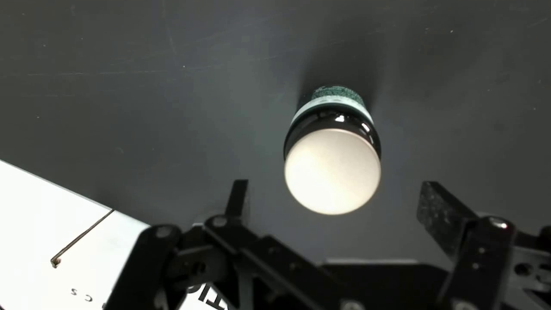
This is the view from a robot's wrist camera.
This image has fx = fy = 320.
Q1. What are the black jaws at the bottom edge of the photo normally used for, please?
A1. Gripping and picking up objects

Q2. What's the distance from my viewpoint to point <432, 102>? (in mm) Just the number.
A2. 268

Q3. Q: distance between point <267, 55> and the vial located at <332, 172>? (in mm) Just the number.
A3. 143

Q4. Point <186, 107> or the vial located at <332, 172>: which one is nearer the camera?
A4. vial located at <332, 172>

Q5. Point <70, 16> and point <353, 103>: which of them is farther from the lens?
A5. point <70, 16>

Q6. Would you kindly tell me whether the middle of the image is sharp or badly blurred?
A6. Fairly sharp

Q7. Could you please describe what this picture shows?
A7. A small, dark, rounded object with a pale, shiny circular end sits on a dark grey surface, with black gripper fingers at the bottom and a white area with dark markings in the lower left corner.

